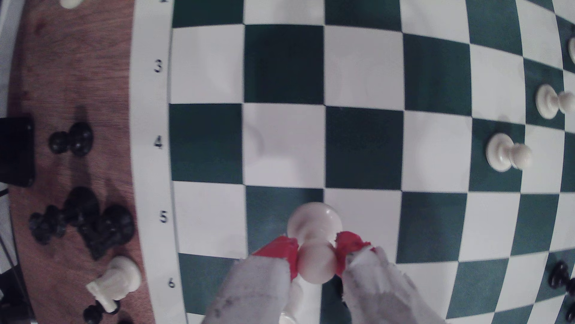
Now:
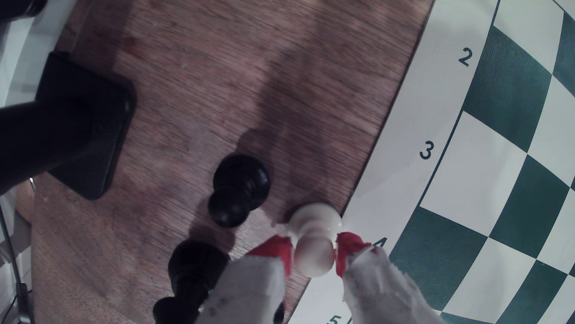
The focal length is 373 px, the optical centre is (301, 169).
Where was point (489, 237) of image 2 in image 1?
[245, 100]
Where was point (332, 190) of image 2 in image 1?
[119, 118]
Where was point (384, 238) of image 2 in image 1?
[160, 135]
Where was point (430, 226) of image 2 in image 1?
[187, 113]
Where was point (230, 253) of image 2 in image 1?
[90, 186]
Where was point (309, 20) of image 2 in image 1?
[85, 37]
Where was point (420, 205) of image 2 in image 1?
[171, 102]
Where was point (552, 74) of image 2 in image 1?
out of view
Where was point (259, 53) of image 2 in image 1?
[70, 67]
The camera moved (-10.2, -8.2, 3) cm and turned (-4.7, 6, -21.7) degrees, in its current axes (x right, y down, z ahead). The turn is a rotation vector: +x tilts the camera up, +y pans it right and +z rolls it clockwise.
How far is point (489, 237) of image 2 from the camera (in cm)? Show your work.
Same point in image 1: (245, 100)
Lens distortion: too large to triangulate
Depth ≈ 12.9 cm
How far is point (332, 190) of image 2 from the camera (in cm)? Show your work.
Same point in image 1: (119, 118)
Lens distortion: too large to triangulate
Depth ≈ 12.4 cm
